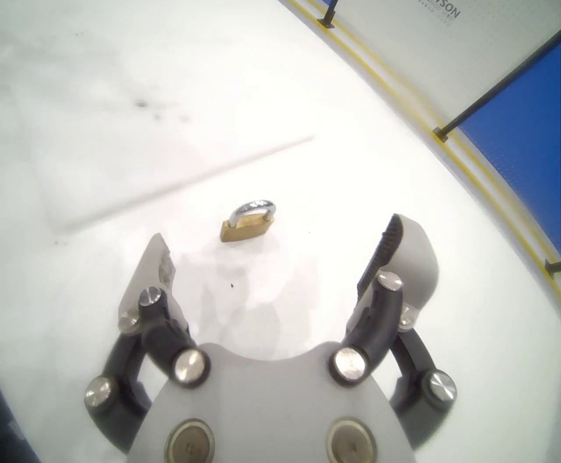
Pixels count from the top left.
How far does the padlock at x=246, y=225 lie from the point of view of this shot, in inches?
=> around 7.2 inches
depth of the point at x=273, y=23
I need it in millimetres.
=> around 396 millimetres
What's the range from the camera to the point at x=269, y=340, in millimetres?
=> around 177 millimetres
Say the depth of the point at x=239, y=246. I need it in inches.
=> around 7.9 inches
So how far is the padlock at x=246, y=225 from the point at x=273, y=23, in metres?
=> around 0.441 metres
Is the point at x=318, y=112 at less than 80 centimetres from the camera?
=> yes
